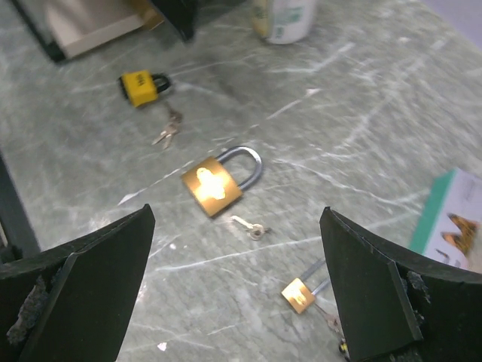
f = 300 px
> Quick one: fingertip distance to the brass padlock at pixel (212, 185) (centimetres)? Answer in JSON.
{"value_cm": 22}
